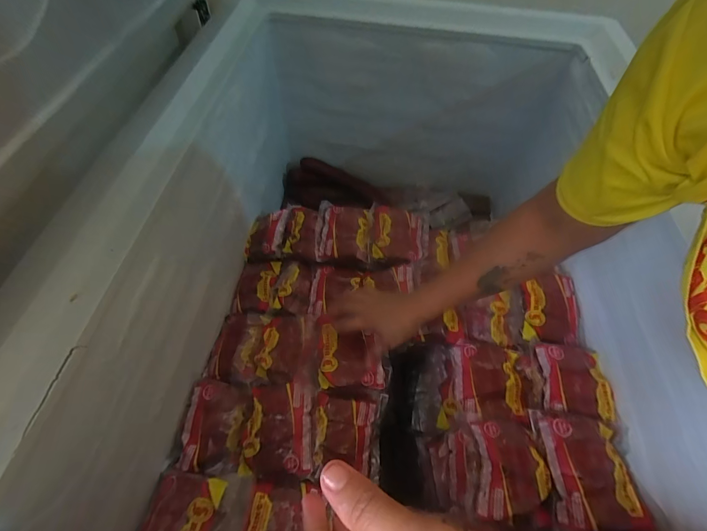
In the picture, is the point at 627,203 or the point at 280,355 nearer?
the point at 627,203

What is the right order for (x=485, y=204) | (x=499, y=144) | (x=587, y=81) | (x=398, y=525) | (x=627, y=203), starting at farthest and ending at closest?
(x=485, y=204) > (x=499, y=144) > (x=587, y=81) > (x=627, y=203) > (x=398, y=525)

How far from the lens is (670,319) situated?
16.24 inches

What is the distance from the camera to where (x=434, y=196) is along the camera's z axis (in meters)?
0.952

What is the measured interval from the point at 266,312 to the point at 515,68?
71.2 centimetres

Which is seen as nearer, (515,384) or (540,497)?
(540,497)

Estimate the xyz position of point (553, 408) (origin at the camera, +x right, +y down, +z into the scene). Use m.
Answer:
(0.279, 0.198, 0.463)

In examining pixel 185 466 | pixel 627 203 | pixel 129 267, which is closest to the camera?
pixel 627 203

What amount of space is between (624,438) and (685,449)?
0.292 ft

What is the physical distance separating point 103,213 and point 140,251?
0.175 ft

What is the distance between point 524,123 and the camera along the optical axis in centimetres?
77.9

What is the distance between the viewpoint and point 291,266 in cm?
65.8

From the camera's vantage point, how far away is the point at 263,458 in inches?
17.99

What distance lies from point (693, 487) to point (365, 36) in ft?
2.690

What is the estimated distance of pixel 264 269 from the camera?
26.63 inches

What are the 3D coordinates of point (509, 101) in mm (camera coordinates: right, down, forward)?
(351, -369, 750)

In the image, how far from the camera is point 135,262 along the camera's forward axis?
37.4cm

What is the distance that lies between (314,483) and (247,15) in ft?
2.494

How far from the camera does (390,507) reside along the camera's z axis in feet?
0.483

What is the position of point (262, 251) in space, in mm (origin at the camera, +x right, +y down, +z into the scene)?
(-181, -28, 662)

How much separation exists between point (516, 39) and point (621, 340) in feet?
1.936

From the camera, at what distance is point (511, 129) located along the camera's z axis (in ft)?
2.602

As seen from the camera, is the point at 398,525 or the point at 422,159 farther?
the point at 422,159
